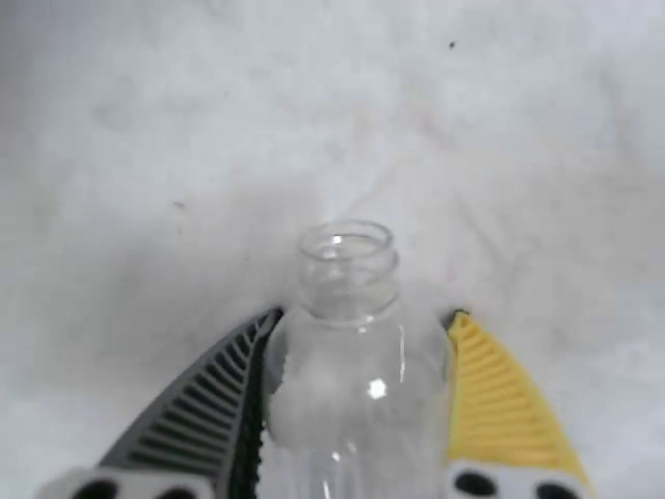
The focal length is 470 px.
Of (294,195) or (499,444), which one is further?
(294,195)

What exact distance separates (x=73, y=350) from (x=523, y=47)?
0.536 feet

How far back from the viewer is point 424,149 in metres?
0.128

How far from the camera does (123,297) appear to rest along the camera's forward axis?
149mm

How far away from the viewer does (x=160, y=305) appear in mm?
149

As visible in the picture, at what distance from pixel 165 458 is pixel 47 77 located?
10.5 centimetres

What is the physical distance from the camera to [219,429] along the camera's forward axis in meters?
0.087

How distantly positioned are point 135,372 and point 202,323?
0.031 metres

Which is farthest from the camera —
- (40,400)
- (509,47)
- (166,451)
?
(40,400)

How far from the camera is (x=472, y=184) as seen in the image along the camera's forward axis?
130mm

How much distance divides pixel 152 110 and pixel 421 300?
0.094m

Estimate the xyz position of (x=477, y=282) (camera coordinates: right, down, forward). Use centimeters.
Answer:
(4.3, 0.9, 14.1)

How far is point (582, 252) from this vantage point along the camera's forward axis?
0.442 ft

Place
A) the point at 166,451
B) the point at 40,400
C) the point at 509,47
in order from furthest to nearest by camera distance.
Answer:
the point at 40,400 > the point at 509,47 > the point at 166,451

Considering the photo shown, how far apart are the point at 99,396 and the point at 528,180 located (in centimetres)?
15.6

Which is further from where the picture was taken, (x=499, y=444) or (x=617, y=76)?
(x=617, y=76)

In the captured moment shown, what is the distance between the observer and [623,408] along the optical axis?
0.500 feet

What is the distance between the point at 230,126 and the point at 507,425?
9.8cm

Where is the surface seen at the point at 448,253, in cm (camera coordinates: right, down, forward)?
(3.3, 0.1, 13.8)

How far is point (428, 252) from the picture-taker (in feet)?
0.453

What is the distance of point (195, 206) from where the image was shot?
137mm

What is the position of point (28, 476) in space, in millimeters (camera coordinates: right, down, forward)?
(-115, 85, 175)

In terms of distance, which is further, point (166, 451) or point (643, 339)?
point (643, 339)
